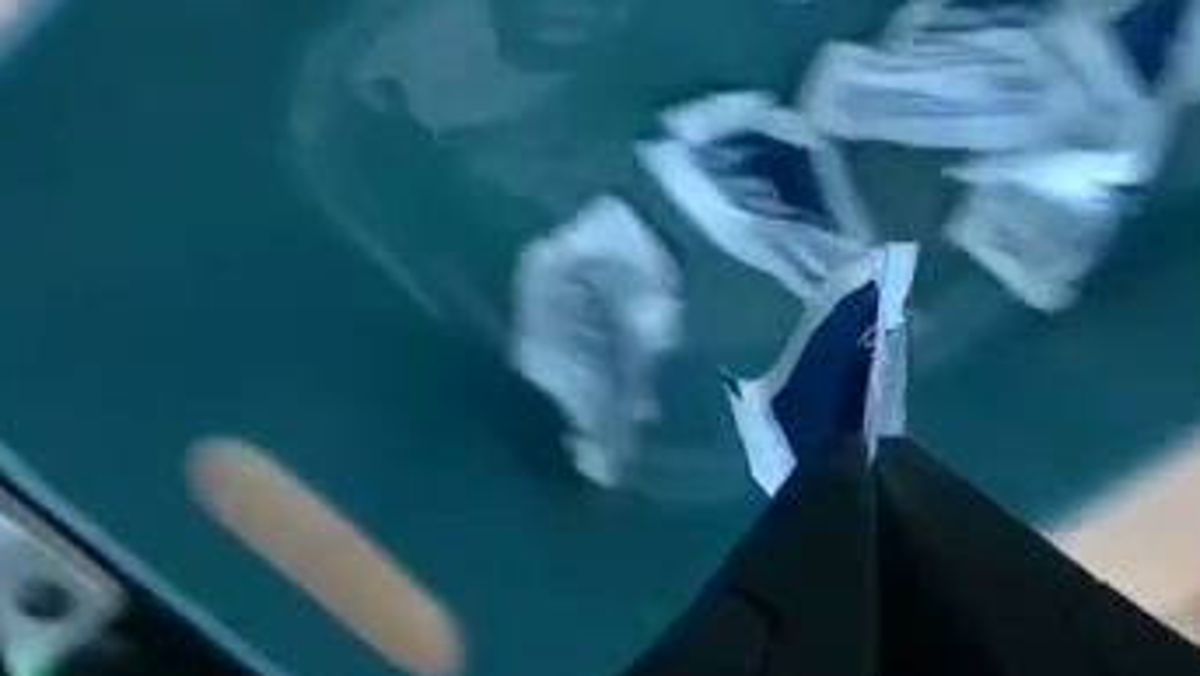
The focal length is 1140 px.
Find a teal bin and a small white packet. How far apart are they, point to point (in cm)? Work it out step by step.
Teal bin: pixel (351, 54), depth ≈ 18.6 cm
Small white packet: pixel (750, 173), depth ≈ 19.3 cm
Offset across the image ≈ 6.8 cm
Depth offset = 19.3 − 18.6 = 0.7 cm
Total distance = √(offset across the image² + depth offset²) = √(6.8² + 0.7²) = 6.8 cm
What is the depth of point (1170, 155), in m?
0.19
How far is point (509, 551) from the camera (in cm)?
19.8
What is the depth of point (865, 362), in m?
0.12
